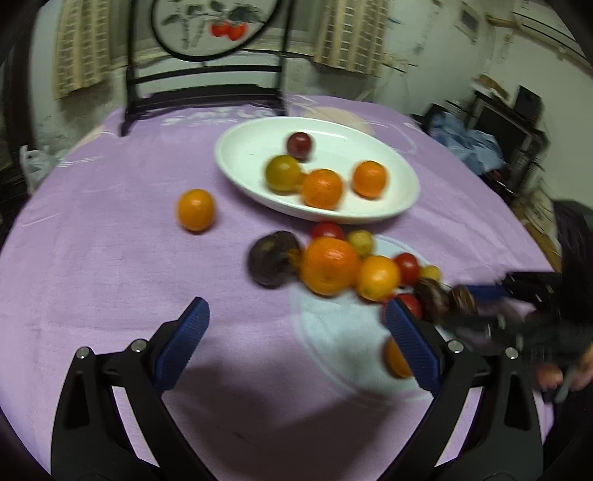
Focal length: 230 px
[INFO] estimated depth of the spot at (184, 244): 7 in
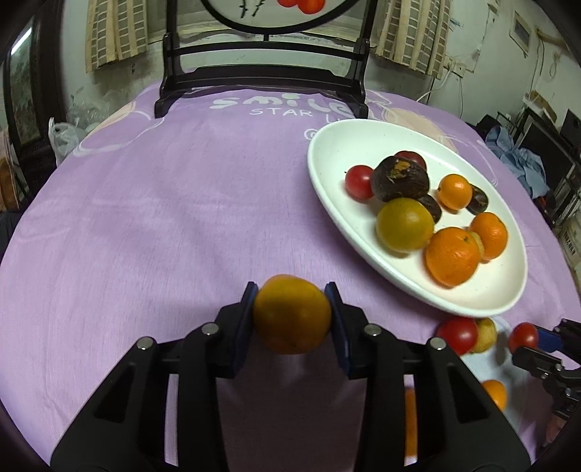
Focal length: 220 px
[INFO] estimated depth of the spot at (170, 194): 7 in
